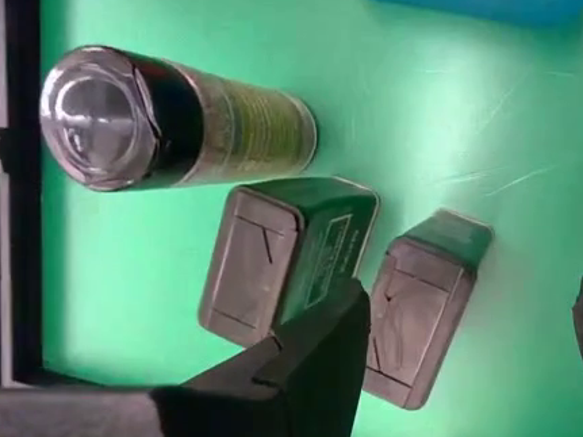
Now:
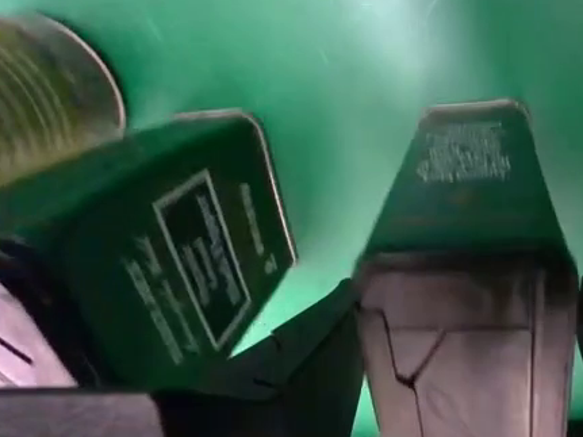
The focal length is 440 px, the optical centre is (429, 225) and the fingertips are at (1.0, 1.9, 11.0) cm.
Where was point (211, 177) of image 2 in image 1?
[350, 219]
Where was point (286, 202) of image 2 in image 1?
[366, 248]
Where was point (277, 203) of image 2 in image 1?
[362, 246]
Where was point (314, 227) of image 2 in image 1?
[370, 265]
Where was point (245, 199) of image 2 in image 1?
[353, 238]
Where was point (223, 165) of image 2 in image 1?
[358, 215]
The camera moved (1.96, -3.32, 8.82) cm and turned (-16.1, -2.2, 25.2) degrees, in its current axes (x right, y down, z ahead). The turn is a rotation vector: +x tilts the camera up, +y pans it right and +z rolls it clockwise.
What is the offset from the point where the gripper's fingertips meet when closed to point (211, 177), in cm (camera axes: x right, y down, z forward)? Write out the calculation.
In image 1: (350, 219)
Lens distortion: small
With the camera's turn undone = (350, 219) rotated by (16.1, 2.2, -25.2) degrees = (342, 128)
Parallax in x = 342 - 211 = 131 px
Pixels from centre = 342 - 429 = -87 px
Depth = (focal length * move right - pixels from centre * move ahead) / parallax = (440 * 1.96 - (-87) * 8.82) / 131 = (862.4 - (-767.34)) / 131 = 1629.74 / 131 = 12.4 cm
Right of the camera = (x - centre x) * depth / focal length = (211 - 429) * 12.4 / 440 = -6.1 cm
Down from the camera = (y - centre y) * depth / focal length = (177 - 225) * 12.4 / 440 = -1.4 cm
From the fingertips = (right, down, depth) - fingertips = (-6.1, -1.4, 12.4) - (1.0, 1.9, 11.0) = (-7.1, -3.3, 1.4) cm
Would the fingertips close on that exact spot? no
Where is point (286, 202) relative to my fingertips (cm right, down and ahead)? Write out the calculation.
In image 1: (366, 248)
Lens distortion: small
With the camera's turn undone = (366, 248) rotated by (16.1, 2.2, -25.2) degrees = (371, 148)
Parallax in x = 371 - 286 = 85 px
Pixels from centre = 371 - 429 = -58 px
Depth = (focal length * move right - pixels from centre * move ahead) / parallax = (440 * 1.96 - (-58) * 8.82) / 85 = (862.4 - (-511.56)) / 85 = 1373.96 / 85 = 16.2 cm
Right of the camera = (x - centre x) * depth / focal length = (286 - 429) * 16.2 / 440 = -5.3 cm
Down from the camera = (y - centre y) * depth / focal length = (202 - 225) * 16.2 / 440 = -0.8 cm
From the fingertips = (right, down, depth) - fingertips = (-5.3, -0.8, 16.2) - (1.0, 1.9, 11.0) = (-6.3, -2.7, 5.2) cm
Would the fingertips close on that exact spot? no
